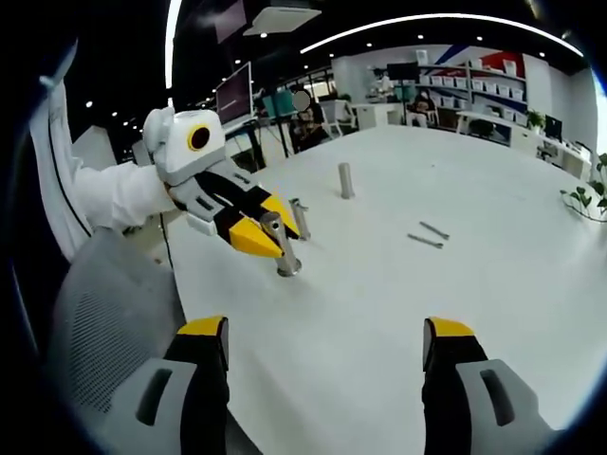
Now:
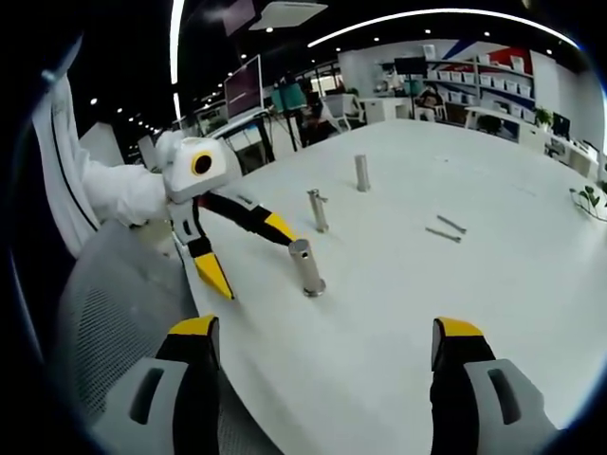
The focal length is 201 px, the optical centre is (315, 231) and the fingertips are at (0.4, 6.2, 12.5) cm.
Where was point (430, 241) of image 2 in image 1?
[414, 247]
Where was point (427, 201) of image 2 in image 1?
[412, 207]
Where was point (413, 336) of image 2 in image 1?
[400, 338]
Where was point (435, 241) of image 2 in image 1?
[419, 247]
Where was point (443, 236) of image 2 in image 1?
[425, 242]
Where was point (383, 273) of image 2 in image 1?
[365, 279]
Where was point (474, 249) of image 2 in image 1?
[459, 254]
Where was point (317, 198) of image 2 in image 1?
[298, 207]
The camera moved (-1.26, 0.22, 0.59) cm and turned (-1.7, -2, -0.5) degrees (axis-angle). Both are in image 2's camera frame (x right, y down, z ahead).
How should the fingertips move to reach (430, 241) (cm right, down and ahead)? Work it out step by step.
Match in image 1: (414, 247)
Lens distortion: too large to triangulate
Depth ≈ 22.5 cm
Right of the camera ≈ 14.6 cm
Down from the camera ≈ 1.3 cm
Offset = (right, down, depth) - fingertips = (14.6, 1.3, 22.5) - (0.4, 6.2, 12.5) = (14.2, -4.9, 10.0) cm
Between the fingers? no
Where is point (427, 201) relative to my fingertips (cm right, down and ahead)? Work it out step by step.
Match in image 1: (412, 207)
Lens distortion: too large to triangulate
Depth ≈ 29.2 cm
Right of the camera ≈ 18.4 cm
Down from the camera ≈ -4.9 cm
Offset = (right, down, depth) - fingertips = (18.4, -4.9, 29.2) - (0.4, 6.2, 12.5) = (18.0, -11.1, 16.7) cm
Between the fingers? no
